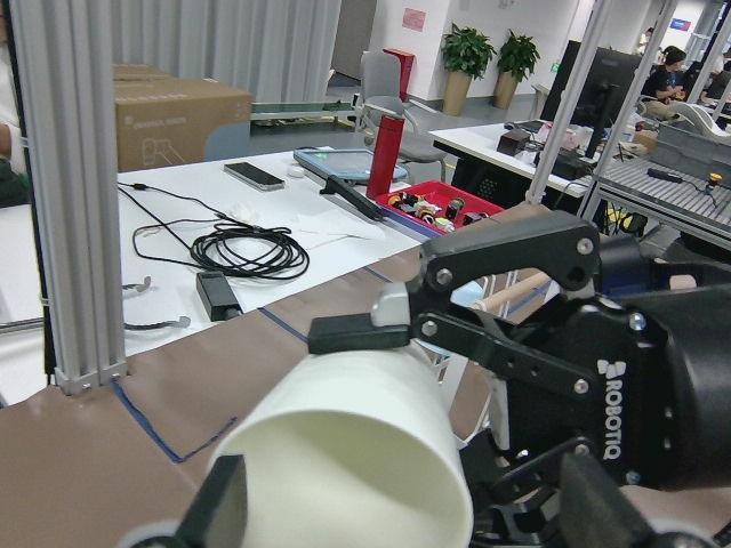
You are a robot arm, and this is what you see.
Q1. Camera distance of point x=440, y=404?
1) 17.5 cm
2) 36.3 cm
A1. 1

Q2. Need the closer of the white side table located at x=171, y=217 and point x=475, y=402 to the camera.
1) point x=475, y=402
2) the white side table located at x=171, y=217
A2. 1

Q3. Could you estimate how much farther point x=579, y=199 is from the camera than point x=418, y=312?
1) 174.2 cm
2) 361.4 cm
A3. 1

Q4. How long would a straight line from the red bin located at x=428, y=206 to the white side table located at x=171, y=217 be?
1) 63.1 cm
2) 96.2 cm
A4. 1

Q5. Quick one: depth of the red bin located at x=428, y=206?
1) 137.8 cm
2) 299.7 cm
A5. 1

